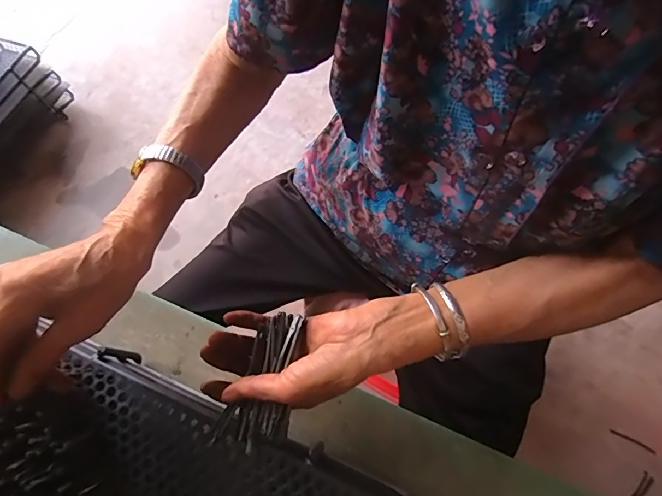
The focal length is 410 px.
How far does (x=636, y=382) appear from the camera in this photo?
101.9 cm

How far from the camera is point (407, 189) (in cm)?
35.3

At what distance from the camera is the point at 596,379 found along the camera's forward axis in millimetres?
1021

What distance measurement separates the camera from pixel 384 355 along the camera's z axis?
0.296 meters

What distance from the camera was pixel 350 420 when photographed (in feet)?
1.365

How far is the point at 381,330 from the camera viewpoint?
0.302 m

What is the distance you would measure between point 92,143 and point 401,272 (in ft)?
4.225

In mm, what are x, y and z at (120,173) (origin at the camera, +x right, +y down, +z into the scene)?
(-668, -236, 1292)

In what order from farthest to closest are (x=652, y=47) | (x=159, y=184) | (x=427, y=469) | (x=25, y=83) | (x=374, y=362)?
1. (x=25, y=83)
2. (x=427, y=469)
3. (x=159, y=184)
4. (x=374, y=362)
5. (x=652, y=47)

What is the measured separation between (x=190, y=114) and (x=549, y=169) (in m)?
0.296

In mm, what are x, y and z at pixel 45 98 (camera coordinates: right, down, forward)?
(-884, -462, 1257)

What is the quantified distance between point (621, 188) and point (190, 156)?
325mm

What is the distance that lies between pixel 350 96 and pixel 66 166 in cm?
131.4

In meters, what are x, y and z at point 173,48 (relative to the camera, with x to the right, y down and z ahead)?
(-0.537, -0.681, 1.386)

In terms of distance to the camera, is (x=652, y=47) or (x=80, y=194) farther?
(x=80, y=194)

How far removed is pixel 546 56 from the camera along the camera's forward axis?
0.198 m

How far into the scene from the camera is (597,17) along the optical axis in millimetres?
172

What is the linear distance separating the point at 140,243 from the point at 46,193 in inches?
49.36

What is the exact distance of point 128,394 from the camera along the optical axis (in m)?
0.351

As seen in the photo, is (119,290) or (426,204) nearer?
(119,290)

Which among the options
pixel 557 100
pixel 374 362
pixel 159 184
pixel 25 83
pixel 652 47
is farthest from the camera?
pixel 25 83

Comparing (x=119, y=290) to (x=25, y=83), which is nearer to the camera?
(x=119, y=290)

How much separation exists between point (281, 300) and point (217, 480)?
0.893ft
